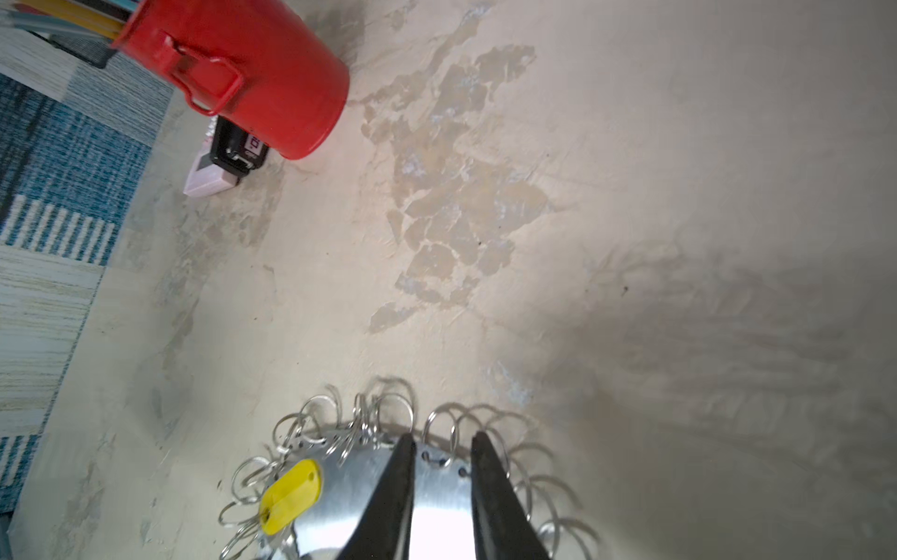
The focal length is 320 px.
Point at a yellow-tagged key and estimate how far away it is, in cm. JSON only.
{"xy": [294, 493], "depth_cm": 17.4}
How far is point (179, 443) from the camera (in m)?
0.260
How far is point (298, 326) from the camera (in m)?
0.218
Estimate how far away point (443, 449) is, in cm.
14.5
